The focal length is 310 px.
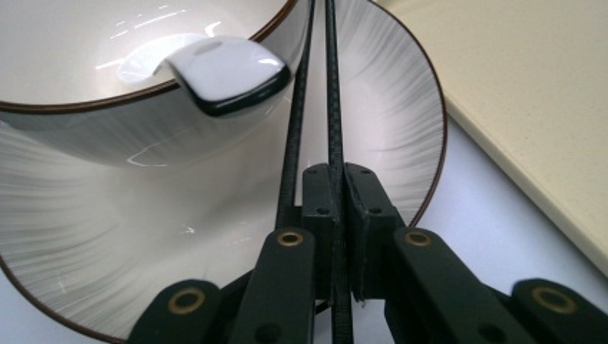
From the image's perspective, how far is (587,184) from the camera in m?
0.13

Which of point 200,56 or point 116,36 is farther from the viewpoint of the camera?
point 116,36

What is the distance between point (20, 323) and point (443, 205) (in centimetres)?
17.6

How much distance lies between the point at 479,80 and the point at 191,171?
0.15m

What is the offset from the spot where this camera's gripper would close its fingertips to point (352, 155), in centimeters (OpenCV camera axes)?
(1.2, -1.5, 2.6)

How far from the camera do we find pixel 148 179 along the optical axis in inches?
5.49

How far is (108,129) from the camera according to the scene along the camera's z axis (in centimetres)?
8.0

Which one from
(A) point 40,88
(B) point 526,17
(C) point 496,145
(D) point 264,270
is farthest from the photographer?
(B) point 526,17

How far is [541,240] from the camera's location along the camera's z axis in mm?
125

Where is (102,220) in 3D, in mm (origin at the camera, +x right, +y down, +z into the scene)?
(-84, 20, 129)

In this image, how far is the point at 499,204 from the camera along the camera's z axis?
0.13 meters

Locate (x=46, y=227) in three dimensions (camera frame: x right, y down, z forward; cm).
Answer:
(-9.9, 2.1, 11.8)

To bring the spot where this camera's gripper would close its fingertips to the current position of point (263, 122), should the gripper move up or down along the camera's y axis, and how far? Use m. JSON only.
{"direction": "up", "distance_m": 0.031}

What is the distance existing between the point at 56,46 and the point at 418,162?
147 millimetres

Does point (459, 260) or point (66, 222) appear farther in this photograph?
point (66, 222)

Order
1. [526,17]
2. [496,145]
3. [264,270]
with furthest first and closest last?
[526,17]
[496,145]
[264,270]

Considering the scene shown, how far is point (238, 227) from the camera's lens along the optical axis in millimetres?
128

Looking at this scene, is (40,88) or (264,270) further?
(40,88)

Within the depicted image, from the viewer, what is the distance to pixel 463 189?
13.7 centimetres

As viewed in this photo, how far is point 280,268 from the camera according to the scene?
2.39 inches

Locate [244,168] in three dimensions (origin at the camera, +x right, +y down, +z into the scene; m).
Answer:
(-0.027, -0.002, 0.140)

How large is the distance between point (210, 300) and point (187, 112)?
0.163 feet

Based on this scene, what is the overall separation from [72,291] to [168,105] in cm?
7.6

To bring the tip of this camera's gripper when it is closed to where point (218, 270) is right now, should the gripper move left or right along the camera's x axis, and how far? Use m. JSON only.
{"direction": "left", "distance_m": 0.042}

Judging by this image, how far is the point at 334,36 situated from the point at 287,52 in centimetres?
4.1

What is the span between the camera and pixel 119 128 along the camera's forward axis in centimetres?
8.0

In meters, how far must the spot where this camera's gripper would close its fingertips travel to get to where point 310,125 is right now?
0.05
